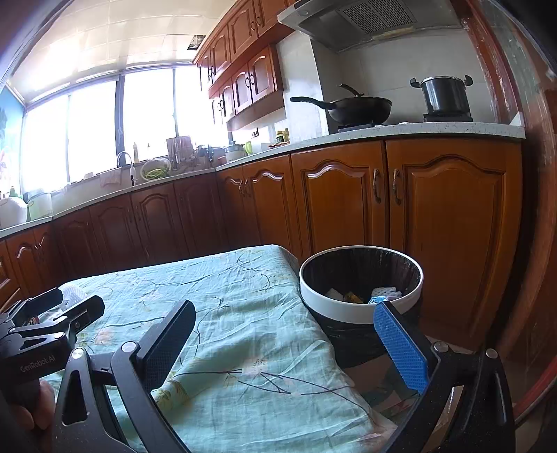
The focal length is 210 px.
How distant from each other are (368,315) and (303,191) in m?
0.766

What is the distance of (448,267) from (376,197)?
1.107 feet

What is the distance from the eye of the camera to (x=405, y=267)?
33.7 cm

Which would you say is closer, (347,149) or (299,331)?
(299,331)

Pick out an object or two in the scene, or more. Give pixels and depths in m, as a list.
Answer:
- bin (360, 278): 0.410 m

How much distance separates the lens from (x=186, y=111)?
6.370ft

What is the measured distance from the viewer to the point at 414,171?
53.3cm

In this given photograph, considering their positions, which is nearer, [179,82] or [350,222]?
[350,222]

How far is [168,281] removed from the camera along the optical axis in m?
0.436

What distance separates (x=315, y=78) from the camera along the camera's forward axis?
976 millimetres

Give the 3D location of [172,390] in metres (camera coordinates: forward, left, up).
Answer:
(0.154, 0.111, -0.151)

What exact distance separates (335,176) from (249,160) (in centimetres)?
59.8

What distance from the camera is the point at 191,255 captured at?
63.60 inches

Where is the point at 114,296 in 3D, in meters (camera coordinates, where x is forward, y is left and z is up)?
(0.376, 0.398, -0.135)

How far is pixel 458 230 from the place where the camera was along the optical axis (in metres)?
0.471

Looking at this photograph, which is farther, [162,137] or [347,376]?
[162,137]

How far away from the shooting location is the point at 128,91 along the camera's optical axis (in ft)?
4.786

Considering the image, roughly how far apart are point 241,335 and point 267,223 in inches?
40.40
